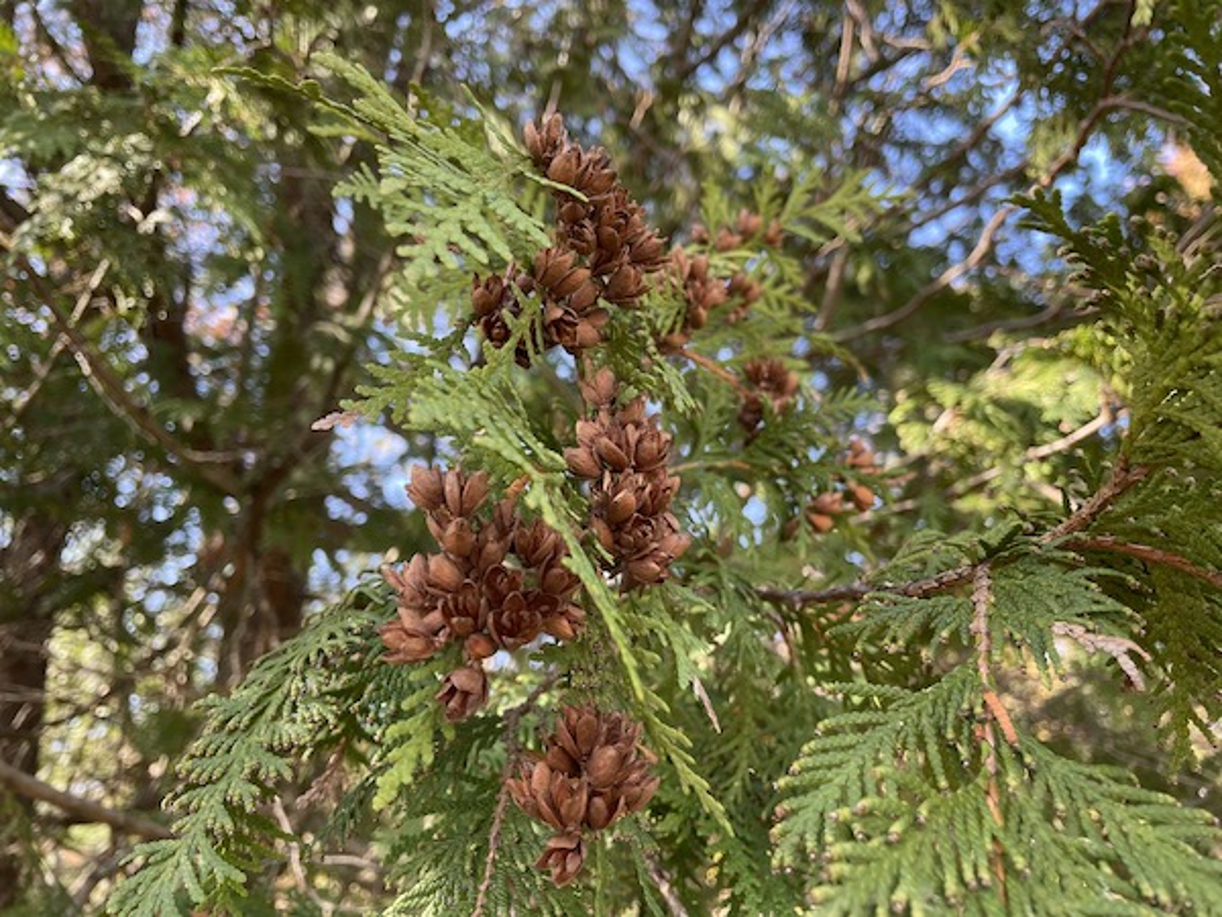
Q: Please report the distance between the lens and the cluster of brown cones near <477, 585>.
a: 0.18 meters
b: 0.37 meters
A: a
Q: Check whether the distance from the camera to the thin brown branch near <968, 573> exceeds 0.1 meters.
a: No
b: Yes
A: b
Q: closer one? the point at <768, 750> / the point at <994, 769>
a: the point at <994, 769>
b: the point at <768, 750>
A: a
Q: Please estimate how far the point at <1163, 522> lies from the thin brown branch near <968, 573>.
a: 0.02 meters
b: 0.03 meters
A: b
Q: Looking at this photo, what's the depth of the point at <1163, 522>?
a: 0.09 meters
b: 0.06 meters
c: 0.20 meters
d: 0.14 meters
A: c
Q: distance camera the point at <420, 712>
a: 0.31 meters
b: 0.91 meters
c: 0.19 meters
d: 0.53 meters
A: c
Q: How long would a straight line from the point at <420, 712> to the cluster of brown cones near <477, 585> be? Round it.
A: 0.02 meters
